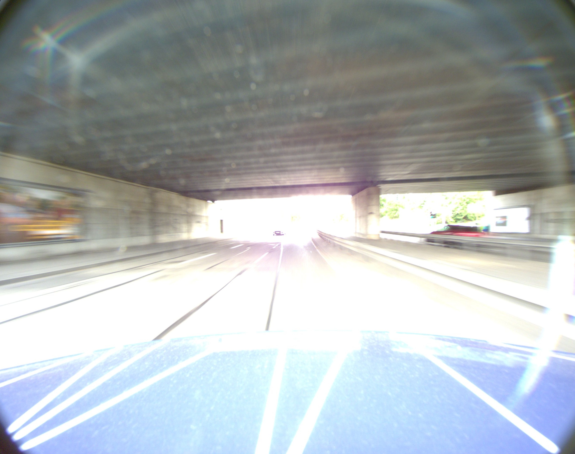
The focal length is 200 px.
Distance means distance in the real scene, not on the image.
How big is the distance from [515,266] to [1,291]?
1580 centimetres

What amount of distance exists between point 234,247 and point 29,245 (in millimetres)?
10408

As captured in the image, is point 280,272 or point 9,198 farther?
point 9,198

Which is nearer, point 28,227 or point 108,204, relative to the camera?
point 28,227

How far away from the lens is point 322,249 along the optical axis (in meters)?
11.6

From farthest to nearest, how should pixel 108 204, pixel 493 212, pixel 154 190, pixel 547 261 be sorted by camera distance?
pixel 493 212
pixel 154 190
pixel 108 204
pixel 547 261

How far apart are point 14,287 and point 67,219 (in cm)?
640

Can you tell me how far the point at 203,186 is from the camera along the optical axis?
60.1ft

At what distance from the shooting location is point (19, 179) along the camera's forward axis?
358 inches

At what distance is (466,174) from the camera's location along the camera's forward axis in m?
15.0

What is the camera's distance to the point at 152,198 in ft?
55.4

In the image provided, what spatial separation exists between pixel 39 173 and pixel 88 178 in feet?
7.29

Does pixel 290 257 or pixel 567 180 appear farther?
pixel 567 180

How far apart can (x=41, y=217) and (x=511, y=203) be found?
37290 mm

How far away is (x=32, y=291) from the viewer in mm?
5705

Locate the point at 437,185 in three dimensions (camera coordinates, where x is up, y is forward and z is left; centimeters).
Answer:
(434, 2016, -1483)

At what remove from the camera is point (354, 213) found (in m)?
23.0

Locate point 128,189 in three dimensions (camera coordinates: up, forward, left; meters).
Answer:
(2.88, 14.60, 11.61)

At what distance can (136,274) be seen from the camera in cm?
757

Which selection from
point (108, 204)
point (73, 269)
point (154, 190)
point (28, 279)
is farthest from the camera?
point (154, 190)

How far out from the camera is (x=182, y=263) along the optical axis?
31.6 ft

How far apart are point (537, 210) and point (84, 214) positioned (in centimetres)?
3601

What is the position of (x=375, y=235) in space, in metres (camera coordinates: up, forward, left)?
(-0.51, 17.99, -7.73)
